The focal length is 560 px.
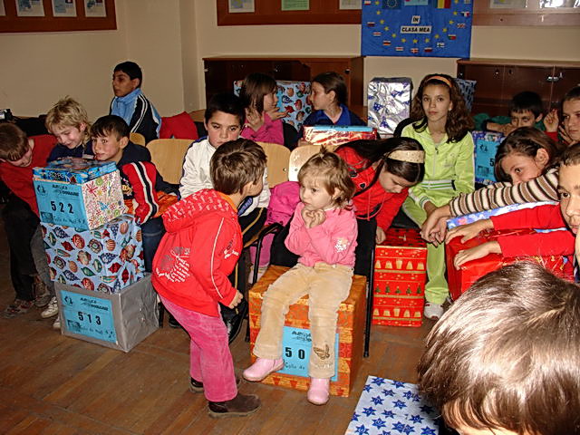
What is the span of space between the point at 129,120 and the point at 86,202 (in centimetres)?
182

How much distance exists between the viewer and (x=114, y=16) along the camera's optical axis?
6992 mm

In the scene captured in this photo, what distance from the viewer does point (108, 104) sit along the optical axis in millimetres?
6934

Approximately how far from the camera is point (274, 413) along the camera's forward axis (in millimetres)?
2363

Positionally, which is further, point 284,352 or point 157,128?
point 157,128

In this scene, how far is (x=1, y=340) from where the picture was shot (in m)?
2.97

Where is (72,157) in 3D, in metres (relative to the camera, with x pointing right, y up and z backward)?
(-1.18, 0.33, -3.01)

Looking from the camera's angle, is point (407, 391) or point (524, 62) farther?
point (524, 62)

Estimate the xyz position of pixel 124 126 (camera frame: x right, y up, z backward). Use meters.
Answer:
(-0.93, 0.51, -3.13)

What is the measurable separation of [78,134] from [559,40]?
16.5ft

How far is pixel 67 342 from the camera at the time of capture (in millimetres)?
2932

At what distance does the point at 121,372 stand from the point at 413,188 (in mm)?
1875

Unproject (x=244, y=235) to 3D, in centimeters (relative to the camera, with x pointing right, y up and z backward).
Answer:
(-23, -9, -279)

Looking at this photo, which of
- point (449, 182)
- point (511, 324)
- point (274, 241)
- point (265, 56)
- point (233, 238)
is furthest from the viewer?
point (265, 56)

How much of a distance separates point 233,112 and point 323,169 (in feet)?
3.08

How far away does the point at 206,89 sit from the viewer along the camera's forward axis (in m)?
7.19

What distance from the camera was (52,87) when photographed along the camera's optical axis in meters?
6.04

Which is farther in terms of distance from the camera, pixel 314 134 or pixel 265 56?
pixel 265 56

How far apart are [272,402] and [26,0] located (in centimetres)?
511

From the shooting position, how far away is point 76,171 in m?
2.53

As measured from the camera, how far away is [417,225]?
10.3 ft

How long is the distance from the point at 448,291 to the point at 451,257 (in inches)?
29.4

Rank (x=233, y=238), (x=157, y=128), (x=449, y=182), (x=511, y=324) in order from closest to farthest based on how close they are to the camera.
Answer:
(x=511, y=324), (x=233, y=238), (x=449, y=182), (x=157, y=128)
